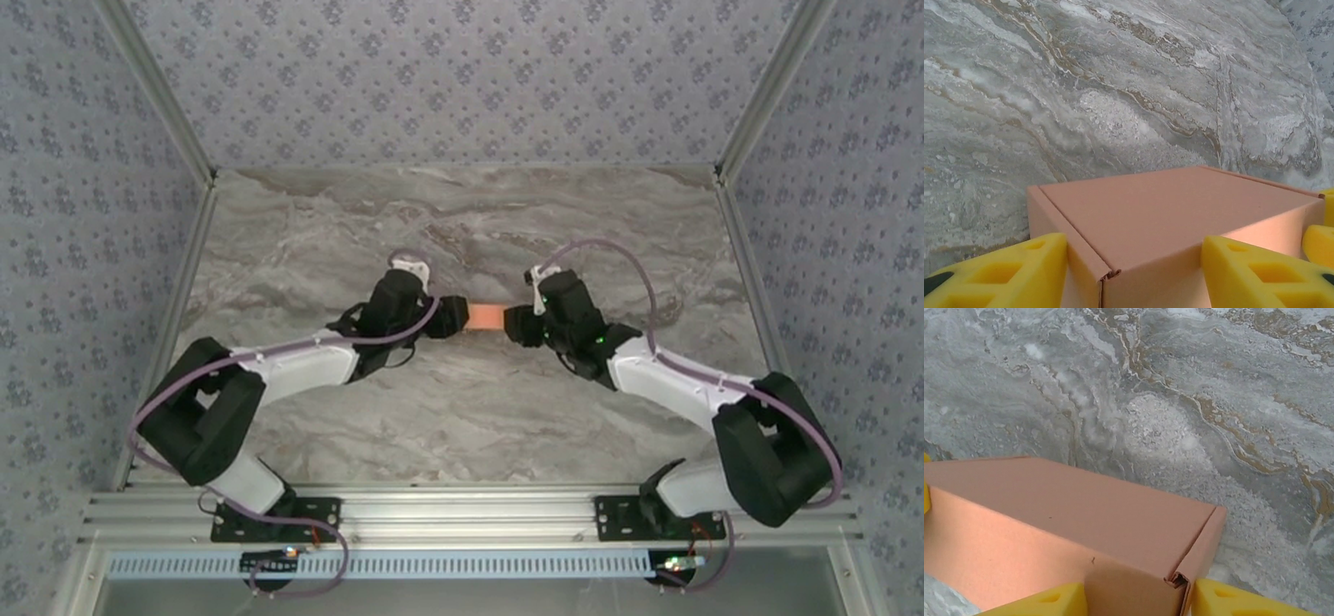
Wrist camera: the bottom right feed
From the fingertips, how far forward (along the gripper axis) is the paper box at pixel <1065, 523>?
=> approximately 22mm
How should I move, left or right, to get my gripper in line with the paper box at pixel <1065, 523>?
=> left
